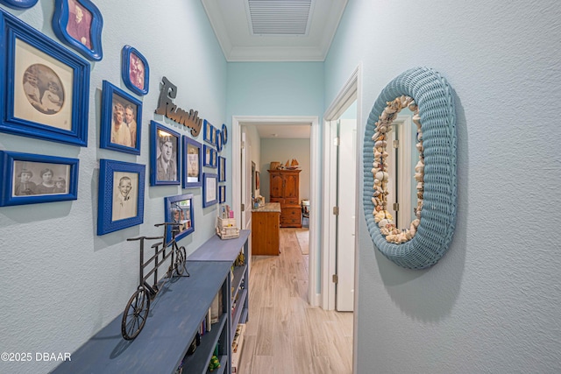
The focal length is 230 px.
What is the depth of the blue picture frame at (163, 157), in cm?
113.0
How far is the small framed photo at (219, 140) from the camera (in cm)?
212.3
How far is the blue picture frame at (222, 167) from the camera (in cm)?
222.5
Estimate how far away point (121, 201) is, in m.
0.811
